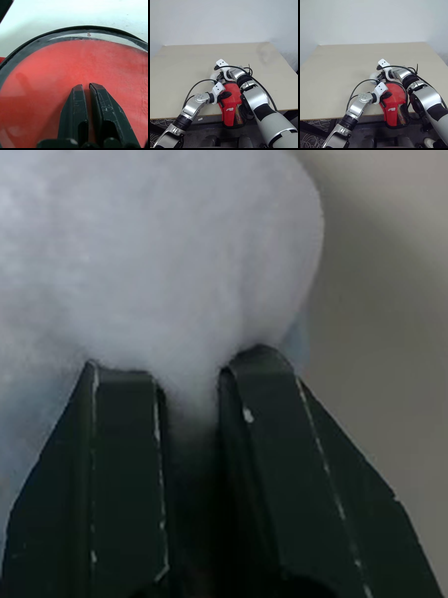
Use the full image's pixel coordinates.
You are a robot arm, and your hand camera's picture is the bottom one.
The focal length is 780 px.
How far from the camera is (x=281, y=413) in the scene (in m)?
0.078

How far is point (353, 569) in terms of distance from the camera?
6.6 cm

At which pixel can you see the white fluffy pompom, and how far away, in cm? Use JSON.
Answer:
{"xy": [89, 261], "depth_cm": 8.4}

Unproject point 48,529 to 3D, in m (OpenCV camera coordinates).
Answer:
(-0.015, 0.013, 0.065)

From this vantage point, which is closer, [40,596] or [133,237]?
[40,596]

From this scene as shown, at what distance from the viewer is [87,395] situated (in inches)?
3.11

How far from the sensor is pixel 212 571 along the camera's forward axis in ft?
0.276

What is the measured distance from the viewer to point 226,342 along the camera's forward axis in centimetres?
8.5

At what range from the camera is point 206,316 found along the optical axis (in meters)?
0.085

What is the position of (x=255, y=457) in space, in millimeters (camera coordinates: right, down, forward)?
(3, 7, 73)

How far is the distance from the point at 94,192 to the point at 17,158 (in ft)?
0.034

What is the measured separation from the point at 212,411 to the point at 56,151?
34 millimetres

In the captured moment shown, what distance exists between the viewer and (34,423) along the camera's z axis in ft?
0.291

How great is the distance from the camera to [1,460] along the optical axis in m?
0.089
